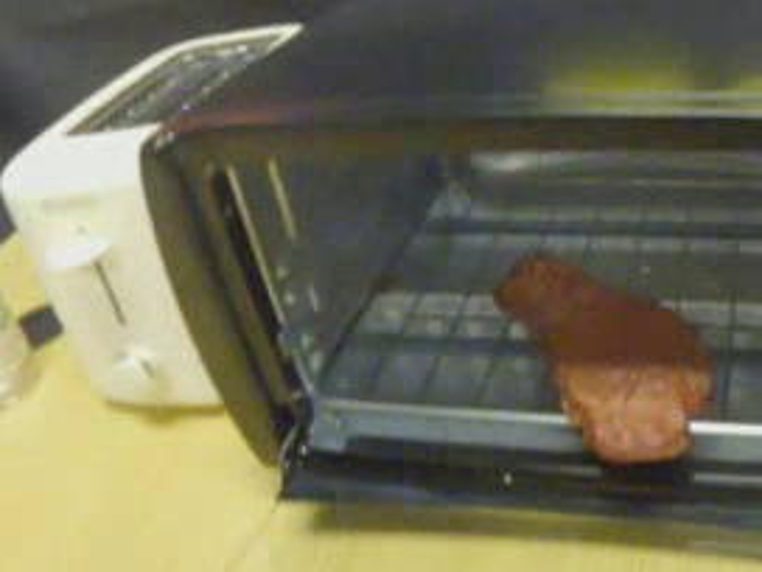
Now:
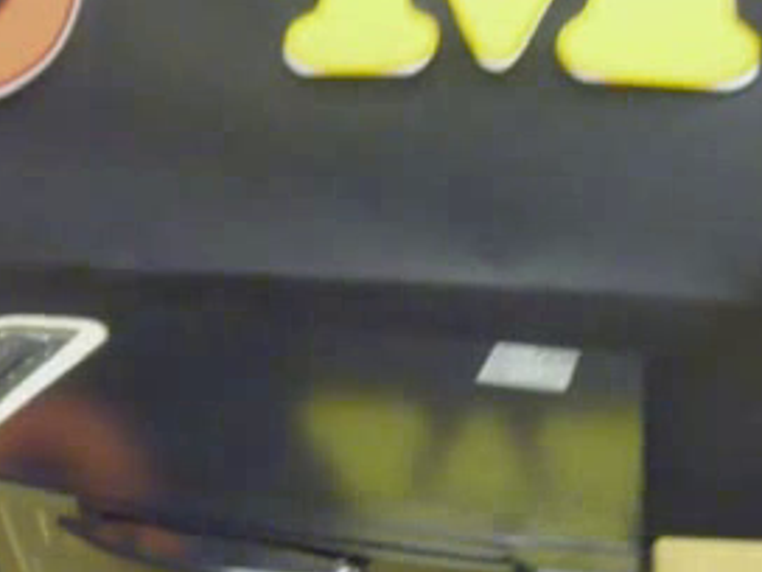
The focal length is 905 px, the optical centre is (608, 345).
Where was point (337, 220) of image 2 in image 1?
out of view
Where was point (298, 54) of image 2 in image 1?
out of view
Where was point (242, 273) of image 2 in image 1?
out of view
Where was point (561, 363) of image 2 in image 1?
out of view
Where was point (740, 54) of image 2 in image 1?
out of view
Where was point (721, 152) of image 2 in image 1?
out of view
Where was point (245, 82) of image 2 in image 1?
out of view
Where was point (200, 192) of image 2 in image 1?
out of view
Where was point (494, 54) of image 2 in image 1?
out of view
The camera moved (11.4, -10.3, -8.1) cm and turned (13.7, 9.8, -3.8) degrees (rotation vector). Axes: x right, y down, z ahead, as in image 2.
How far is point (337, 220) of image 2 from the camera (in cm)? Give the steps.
Match in image 1: out of view, so can't triangulate
Depth by eye ≈ 67.4 cm
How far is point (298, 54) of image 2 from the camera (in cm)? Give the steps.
Match in image 1: out of view, so can't triangulate
Depth by eye ≈ 63.0 cm
